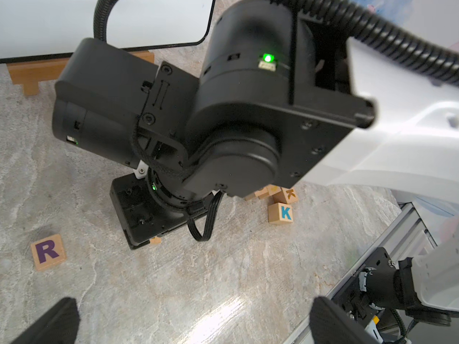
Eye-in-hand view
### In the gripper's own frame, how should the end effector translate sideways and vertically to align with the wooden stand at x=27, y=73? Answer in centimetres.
20.5 cm to the left; 5.0 cm up

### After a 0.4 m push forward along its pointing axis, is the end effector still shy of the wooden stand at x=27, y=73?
no

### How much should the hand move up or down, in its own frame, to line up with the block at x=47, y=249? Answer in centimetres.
10.8 cm down

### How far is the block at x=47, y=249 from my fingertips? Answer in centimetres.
24.1 cm

